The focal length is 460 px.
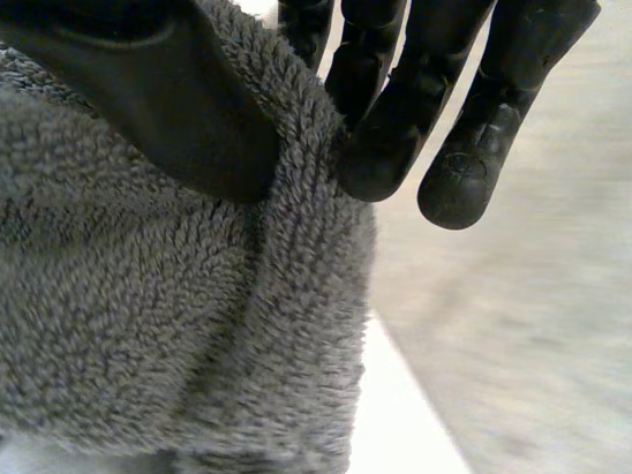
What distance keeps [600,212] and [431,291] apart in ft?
0.703

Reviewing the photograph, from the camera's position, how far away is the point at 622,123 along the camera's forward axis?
51.4 cm

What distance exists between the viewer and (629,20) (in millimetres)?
524

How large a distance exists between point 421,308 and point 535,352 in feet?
0.472

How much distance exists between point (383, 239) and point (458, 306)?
140 millimetres

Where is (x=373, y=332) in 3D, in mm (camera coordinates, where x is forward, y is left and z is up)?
(604, -75, -126)

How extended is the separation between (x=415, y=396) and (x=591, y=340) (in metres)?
0.209

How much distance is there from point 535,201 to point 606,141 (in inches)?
3.92

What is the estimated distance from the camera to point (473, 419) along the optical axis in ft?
1.807

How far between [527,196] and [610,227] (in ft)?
0.310

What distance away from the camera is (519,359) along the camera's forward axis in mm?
533

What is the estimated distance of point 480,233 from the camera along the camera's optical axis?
57.9cm

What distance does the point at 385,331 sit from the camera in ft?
2.042

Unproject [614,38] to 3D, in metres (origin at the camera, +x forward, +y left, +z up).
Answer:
(0.529, -0.350, 0.233)

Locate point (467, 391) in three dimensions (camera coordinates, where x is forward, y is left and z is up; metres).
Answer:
(0.558, -0.185, -0.189)

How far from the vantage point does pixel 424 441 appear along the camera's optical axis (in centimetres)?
52.3

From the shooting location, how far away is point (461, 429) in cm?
55.5

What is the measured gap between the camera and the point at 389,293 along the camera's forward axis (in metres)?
0.632
